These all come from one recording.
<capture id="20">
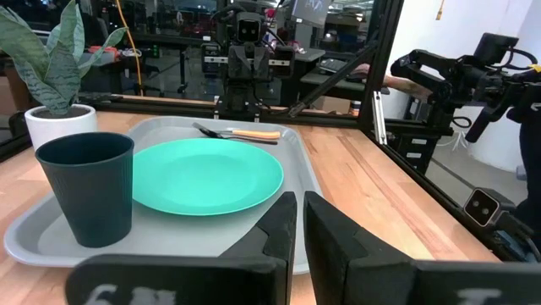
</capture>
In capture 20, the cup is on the left.
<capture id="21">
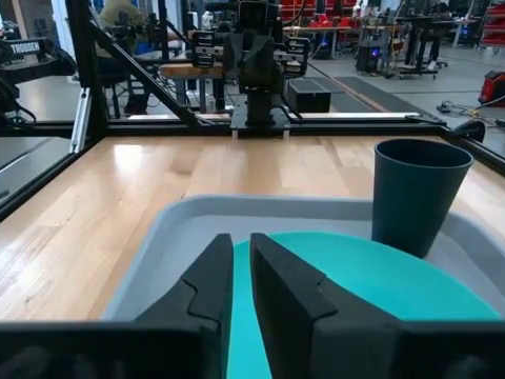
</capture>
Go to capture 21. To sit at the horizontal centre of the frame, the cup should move left.
